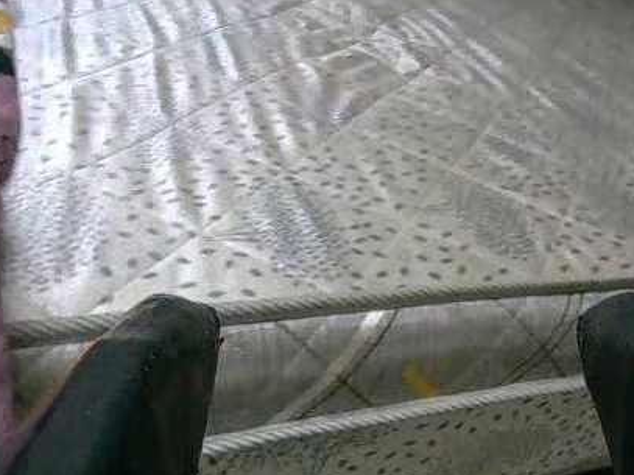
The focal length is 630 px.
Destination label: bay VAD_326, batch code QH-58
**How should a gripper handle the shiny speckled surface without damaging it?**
Press gently and avoid dragging the tips across it, so the shiny covering doesn't tear or snag.

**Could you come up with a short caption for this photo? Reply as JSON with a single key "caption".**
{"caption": "Two dark gripper fingers at the corded edge of a shiny, speckled padded surface"}

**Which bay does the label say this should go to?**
Bay VAD_326

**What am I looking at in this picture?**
It's a close-up of a pale, shiny, padded surface with dark specks and cord-like edging, with two dark gripper fingers in the foreground.

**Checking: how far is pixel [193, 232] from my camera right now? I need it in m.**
0.386

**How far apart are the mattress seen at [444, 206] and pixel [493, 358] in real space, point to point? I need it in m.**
0.126

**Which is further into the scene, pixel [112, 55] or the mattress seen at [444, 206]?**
pixel [112, 55]

